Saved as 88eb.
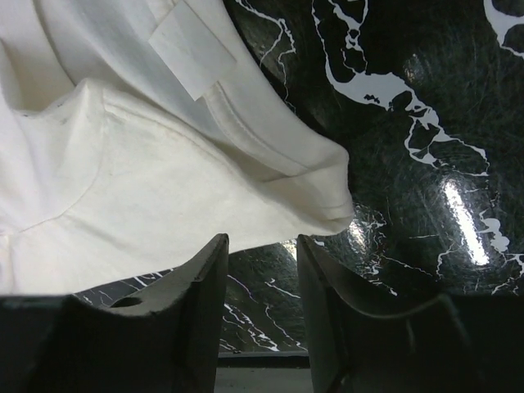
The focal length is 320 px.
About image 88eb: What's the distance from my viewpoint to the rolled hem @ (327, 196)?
approx. 161 millimeters
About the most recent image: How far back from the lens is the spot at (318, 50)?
approx. 125 millimeters
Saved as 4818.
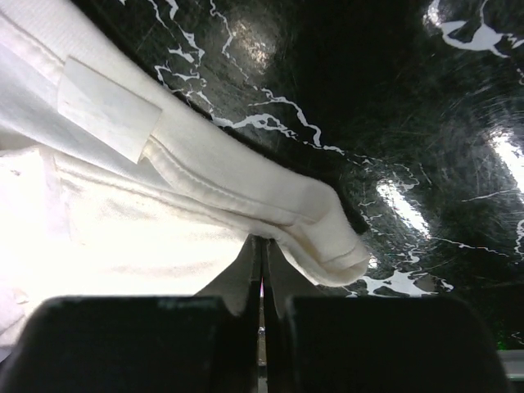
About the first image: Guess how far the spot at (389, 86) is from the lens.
approx. 128 millimeters
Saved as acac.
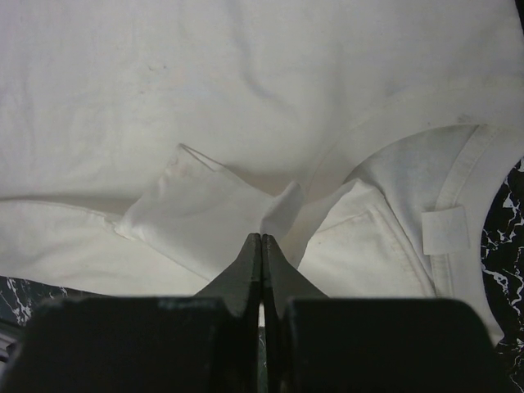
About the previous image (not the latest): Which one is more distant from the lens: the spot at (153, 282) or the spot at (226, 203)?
the spot at (153, 282)
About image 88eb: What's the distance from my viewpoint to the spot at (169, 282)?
approx. 90 millimeters
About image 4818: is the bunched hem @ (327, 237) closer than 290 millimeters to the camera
yes
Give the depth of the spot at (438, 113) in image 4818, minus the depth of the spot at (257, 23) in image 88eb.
-35 millimeters
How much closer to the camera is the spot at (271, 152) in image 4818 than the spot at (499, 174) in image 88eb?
32 millimeters
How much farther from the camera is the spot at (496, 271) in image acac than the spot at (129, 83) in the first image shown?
59 millimeters
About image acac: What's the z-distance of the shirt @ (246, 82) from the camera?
approx. 232 millimeters
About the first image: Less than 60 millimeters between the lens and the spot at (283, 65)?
no
